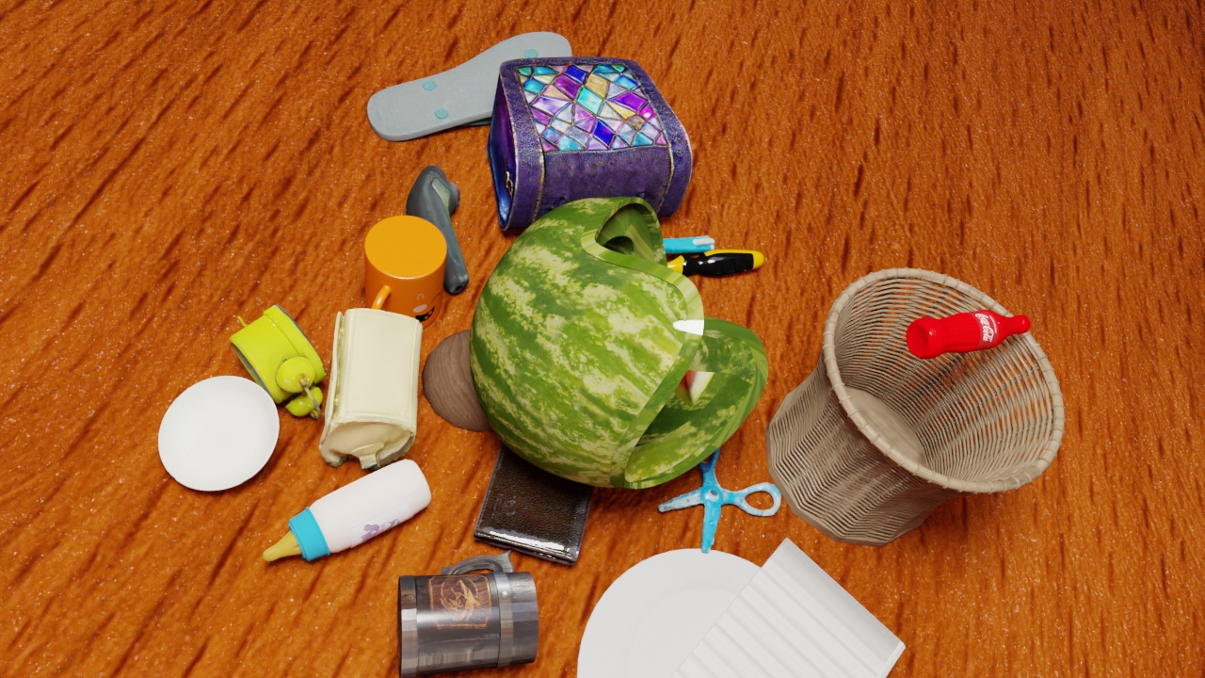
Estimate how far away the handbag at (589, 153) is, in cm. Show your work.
Opposite edges: (486, 145), (690, 145)
Real size across the view ~ 23.2 cm
Size in the image = 690 - 486 = 204 px
Focal length ~ 860 px
Depth = focal length * real size / size in the image = 860 * 23.2 / 204 = 97.8 cm
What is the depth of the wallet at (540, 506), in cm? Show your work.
Opposite edges: (485, 493), (586, 523)
Real size across the view ~ 9.9 cm
Size in the image = sqrt((586 - 485)**2 + (523 - 493)**2) = 105 px
Depth = focal length * real size / size in the image = 860 * 9.9 / 105 = 81.1 cm
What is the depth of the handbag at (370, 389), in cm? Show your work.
Opposite edges: (385, 310), (363, 469)
Real size across the view ~ 14.5 cm
Size in the image = sqrt((385 - 363)**2 + (469 - 310)**2) = 161 px
Depth = focal length * real size / size in the image = 860 * 14.5 / 161 = 77.5 cm
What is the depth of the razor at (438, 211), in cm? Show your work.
Opposite edges: (434, 165), (449, 293)
Real size across the view ~ 14.1 cm
Size in the image = sqrt((449 - 434)**2 + (293 - 165)**2) = 129 px
Depth = focal length * real size / size in the image = 860 * 14.1 / 129 = 94.0 cm
